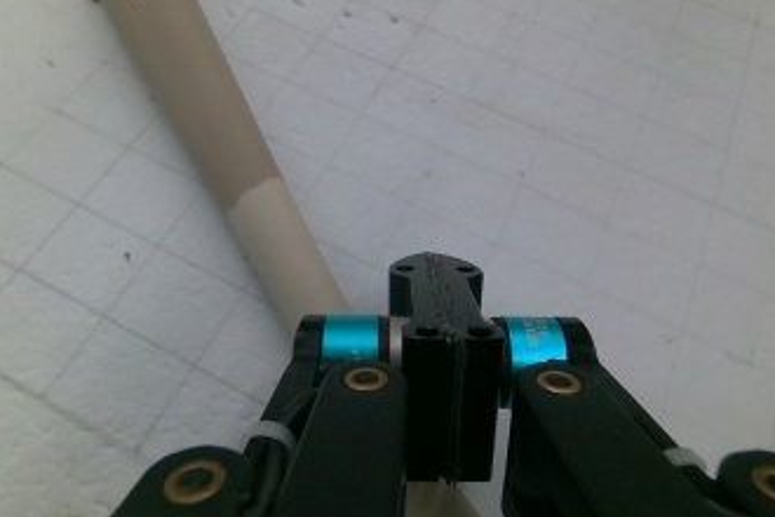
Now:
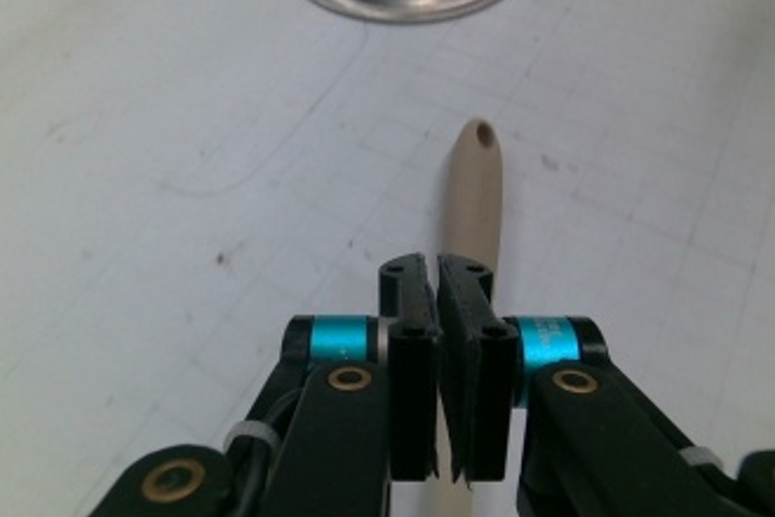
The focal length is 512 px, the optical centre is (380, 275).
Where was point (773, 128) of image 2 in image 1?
out of view
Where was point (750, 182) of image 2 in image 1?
out of view
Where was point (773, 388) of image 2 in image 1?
out of view
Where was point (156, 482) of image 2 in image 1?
on the gripper
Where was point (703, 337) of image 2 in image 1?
[706, 89]
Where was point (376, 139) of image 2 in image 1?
out of view
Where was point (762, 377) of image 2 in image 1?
[773, 128]
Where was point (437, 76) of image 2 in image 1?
out of view
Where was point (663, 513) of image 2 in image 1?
on the gripper
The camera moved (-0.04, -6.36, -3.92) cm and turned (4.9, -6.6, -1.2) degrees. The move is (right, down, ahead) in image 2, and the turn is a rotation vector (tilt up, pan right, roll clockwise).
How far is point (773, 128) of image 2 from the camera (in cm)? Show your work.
Same point in image 1: out of view, so can't triangulate
Estimated depth ≈ 23.1 cm
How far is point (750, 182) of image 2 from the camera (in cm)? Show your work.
Same point in image 1: out of view, so can't triangulate
Estimated depth ≈ 21.6 cm
